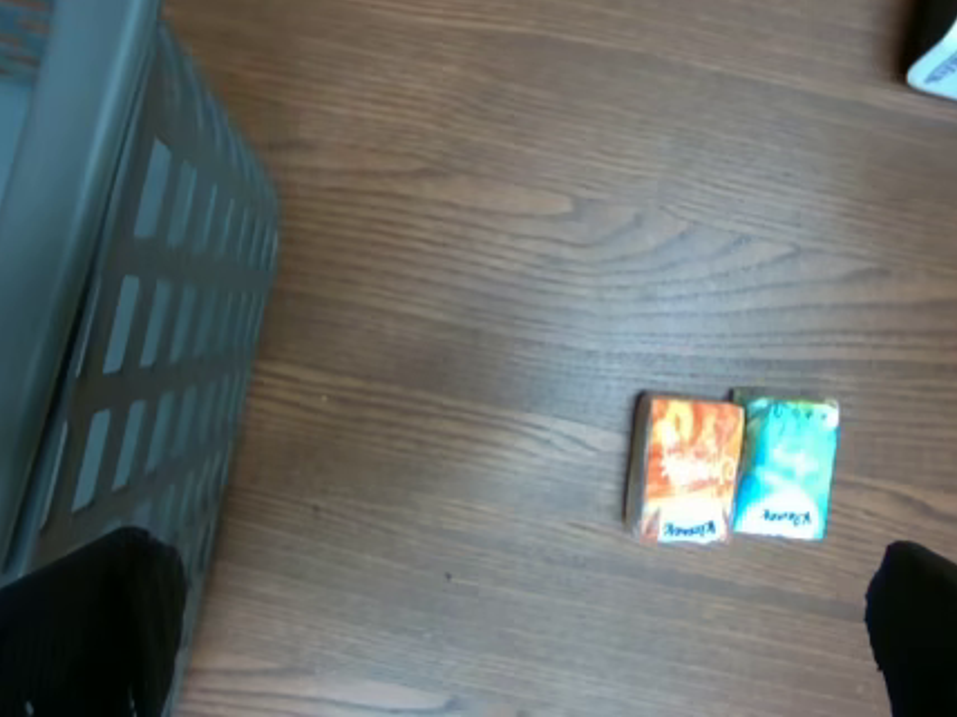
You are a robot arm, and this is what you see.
The teal packet at 790,445 — how wide is it in reality? Round it.
Approximately 2 inches
In this picture, how far from the camera is the grey plastic basket at 39,199? Round it.
Approximately 5 inches
Longest visible extent of the teal packet at 790,445? Round it.
Approximately 3 inches
What depth does the camera see the teal packet at 790,445 at? Round it.
Approximately 15 inches
